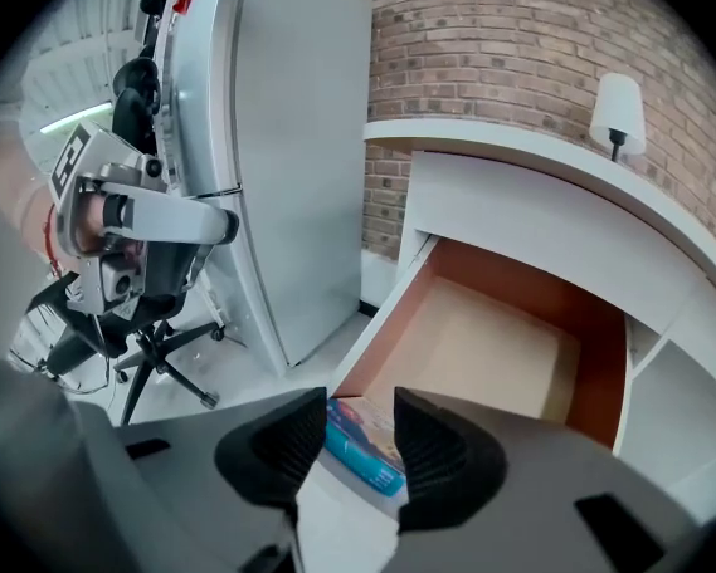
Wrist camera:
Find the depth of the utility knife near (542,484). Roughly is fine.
I don't see any utility knife in this image.
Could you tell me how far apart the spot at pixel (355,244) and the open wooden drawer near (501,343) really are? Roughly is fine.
I'd say 67 centimeters.
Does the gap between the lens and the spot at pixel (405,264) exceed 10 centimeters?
yes
